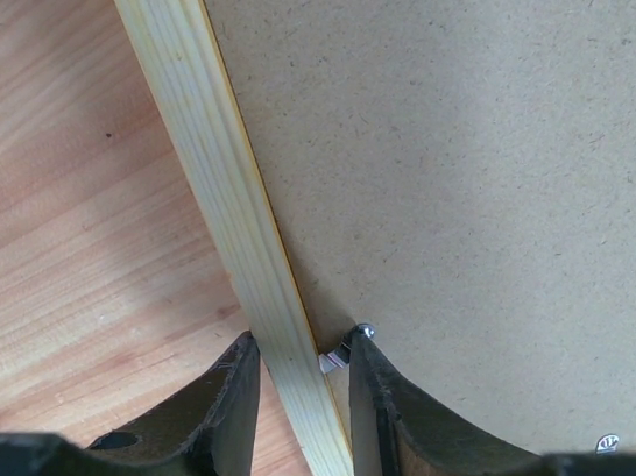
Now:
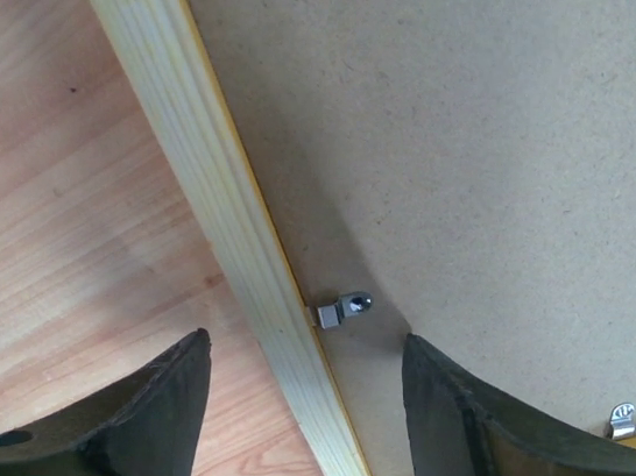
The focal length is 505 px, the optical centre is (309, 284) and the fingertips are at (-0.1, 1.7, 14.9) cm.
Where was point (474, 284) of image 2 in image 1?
[471, 319]
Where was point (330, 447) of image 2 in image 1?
[330, 471]
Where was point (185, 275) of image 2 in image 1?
[200, 305]
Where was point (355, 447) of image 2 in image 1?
[353, 471]
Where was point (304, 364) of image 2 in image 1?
[310, 390]
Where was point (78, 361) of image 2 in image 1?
[91, 385]
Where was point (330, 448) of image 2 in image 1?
[330, 472]
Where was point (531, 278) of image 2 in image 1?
[524, 314]
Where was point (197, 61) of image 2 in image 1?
[228, 110]
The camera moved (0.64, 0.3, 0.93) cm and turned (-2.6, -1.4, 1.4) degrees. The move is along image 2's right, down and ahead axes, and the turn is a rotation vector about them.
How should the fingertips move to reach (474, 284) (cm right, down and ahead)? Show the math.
Same point in image 1: (471, 319)
Lens distortion: small
Corrected for the turn = (471, 319) rotated by (2.6, 1.4, -1.4) degrees = (485, 292)
Parallax in x = 485 - 474 = 11 px
Pixels from centre = 485 - 309 = 176 px
Depth = (focal length * move right - pixels from centre * move ahead) / parallax = (505 * 0.64 - 176 * 0.93) / 11 = (323.2 - 163.68) / 11 = 159.52 / 11 = 14.5 cm
Right of the camera = (x - centre x) * depth / focal length = (474 - 309) * 14.5 / 505 = 4.7 cm
Down from the camera = (y - centre y) * depth / focal length = (284 - 284) * 14.5 / 505 = 0.0 cm
Offset = (right, down, depth) - fingertips = (4.7, 0.0, 14.5) - (-0.1, 1.7, 14.9) = (4.8, -1.7, -0.4) cm
Would closing now pinch that exact spot? maybe
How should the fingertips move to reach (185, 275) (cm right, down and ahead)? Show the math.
Same point in image 1: (200, 305)
Lens distortion: small
Corrected for the turn = (200, 305) rotated by (2.6, 1.4, -1.4) degrees = (213, 285)
Parallax in x = 213 - 185 = 28 px
Pixels from centre = 213 - 309 = -96 px
Depth = (focal length * move right - pixels from centre * move ahead) / parallax = (505 * 0.64 - (-96) * 0.93) / 28 = (323.2 - (-89.28)) / 28 = 412.48 / 28 = 14.7 cm
Right of the camera = (x - centre x) * depth / focal length = (185 - 309) * 14.7 / 505 = -3.6 cm
Down from the camera = (y - centre y) * depth / focal length = (275 - 284) * 14.7 / 505 = -0.3 cm
Offset = (right, down, depth) - fingertips = (-3.6, -0.3, 14.7) - (-0.1, 1.7, 14.9) = (-3.5, -2.0, -0.2) cm
Would closing now pinch that exact spot? maybe
